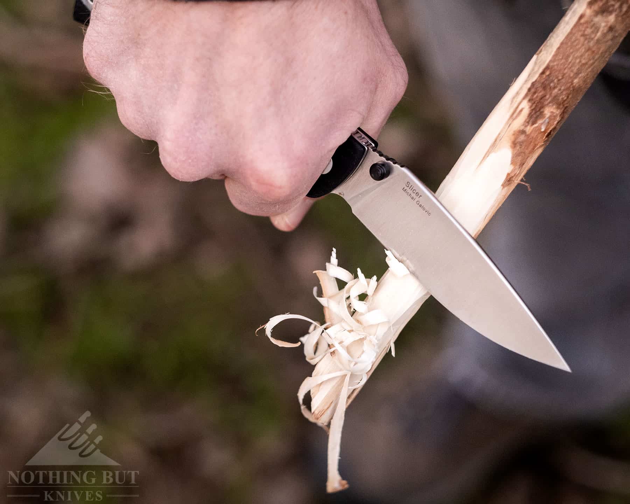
Depth of the folding knife seen at (433, 246) from the viewer, in inches?

7.9 inches or so.

